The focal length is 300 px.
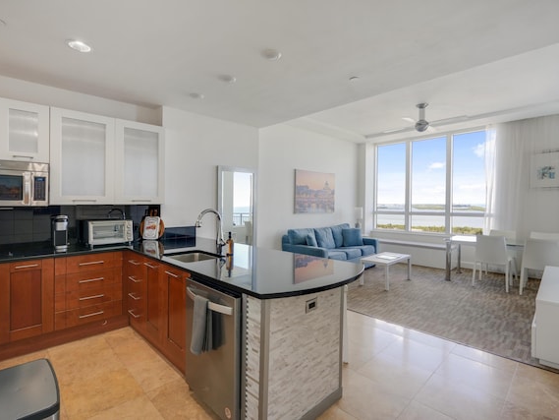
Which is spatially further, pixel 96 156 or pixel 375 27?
pixel 96 156

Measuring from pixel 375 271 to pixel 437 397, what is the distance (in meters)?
3.82

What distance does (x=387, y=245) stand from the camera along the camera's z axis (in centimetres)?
713

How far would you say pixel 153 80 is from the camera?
118 inches

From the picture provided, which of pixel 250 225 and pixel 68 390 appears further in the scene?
pixel 250 225

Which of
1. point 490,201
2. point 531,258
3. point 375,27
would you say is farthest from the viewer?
point 490,201

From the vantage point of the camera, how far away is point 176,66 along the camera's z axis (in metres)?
2.70

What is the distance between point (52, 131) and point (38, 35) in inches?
38.6

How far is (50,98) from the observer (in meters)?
3.19

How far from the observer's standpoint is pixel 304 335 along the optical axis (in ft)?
6.00

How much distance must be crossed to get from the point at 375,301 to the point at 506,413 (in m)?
2.18

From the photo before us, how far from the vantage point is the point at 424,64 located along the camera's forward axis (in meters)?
2.59

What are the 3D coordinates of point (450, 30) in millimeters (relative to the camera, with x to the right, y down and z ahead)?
(1197, -1261, 2095)

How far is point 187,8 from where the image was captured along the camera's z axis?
189 centimetres

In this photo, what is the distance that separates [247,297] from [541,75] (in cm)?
449

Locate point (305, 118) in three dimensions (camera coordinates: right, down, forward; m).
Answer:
(0.46, -1.67, 5.43)

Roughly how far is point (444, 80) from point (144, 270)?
13.7 feet

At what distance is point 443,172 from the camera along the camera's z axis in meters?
6.66

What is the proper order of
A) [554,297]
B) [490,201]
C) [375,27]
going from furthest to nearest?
1. [490,201]
2. [554,297]
3. [375,27]

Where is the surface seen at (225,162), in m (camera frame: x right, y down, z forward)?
(-0.81, -0.70, 4.42)

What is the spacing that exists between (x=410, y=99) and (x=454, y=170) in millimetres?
2805

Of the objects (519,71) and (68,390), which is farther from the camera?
(519,71)

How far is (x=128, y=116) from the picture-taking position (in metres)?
3.75
